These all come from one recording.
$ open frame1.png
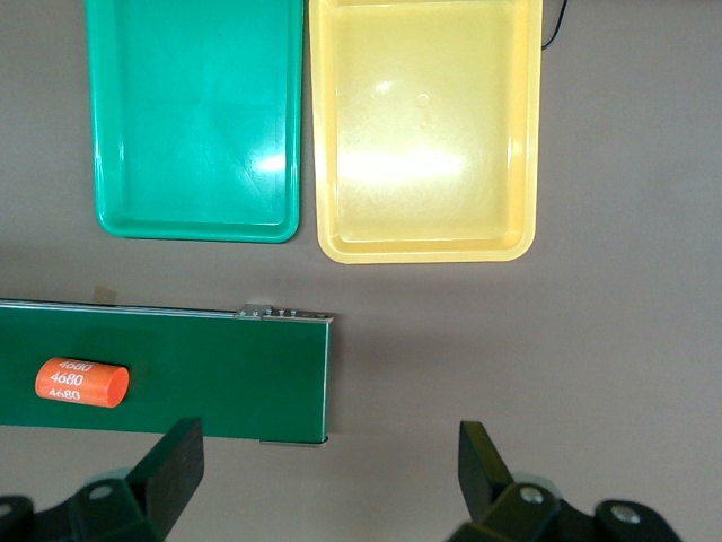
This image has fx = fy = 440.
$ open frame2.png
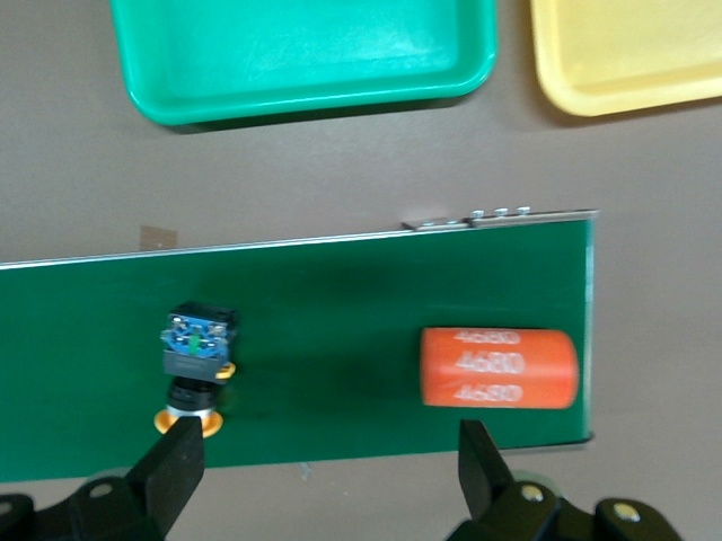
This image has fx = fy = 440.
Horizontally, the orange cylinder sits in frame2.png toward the right.
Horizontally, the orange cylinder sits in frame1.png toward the left.
